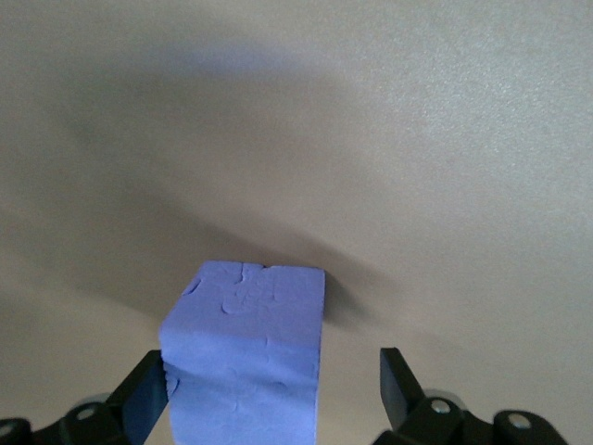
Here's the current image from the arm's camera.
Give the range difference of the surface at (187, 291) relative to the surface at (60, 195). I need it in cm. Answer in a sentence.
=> Depth difference is -2.3 centimetres.
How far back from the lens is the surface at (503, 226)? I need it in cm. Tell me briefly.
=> Close to 16.3 centimetres.
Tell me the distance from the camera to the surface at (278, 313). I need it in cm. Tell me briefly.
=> 13.7 centimetres, roughly.
